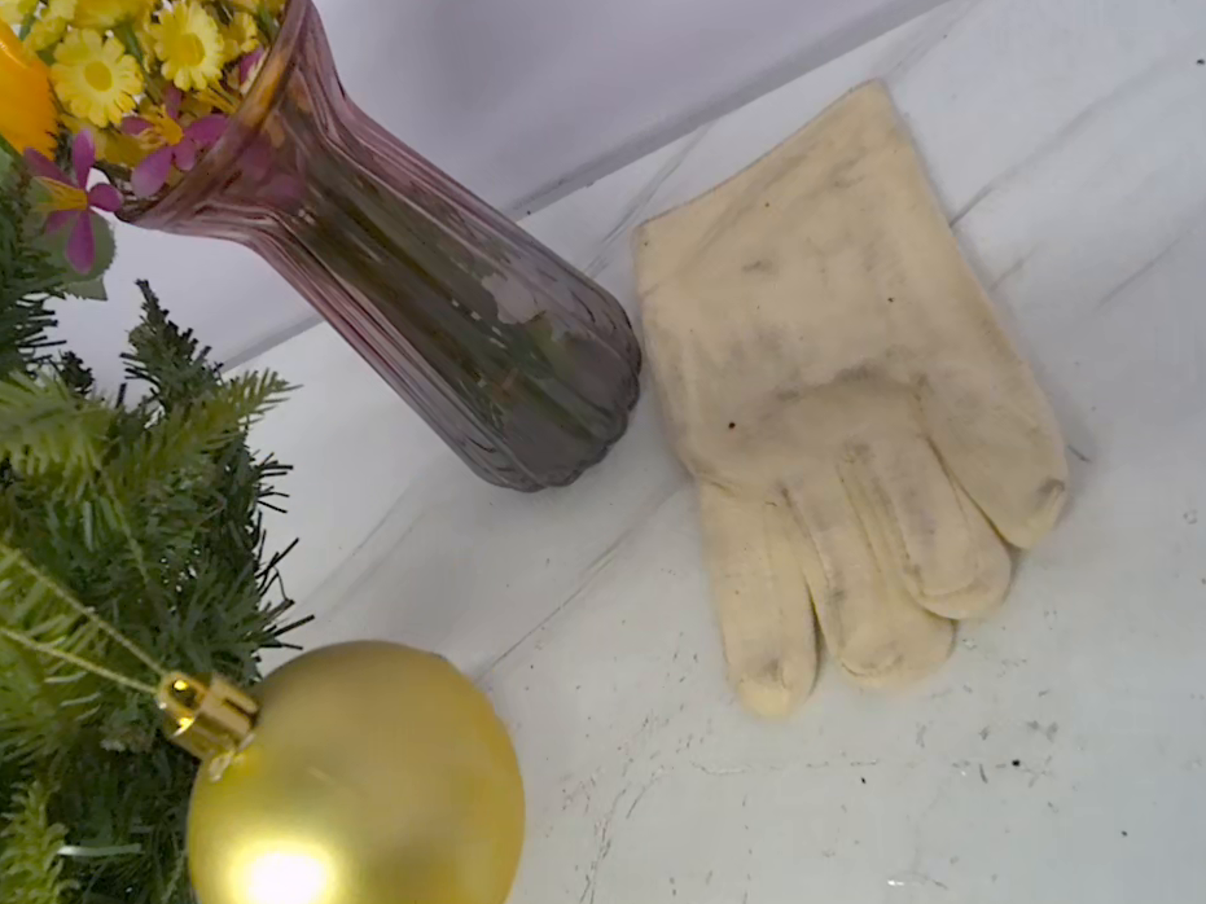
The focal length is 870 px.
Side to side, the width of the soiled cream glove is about 134 mm.
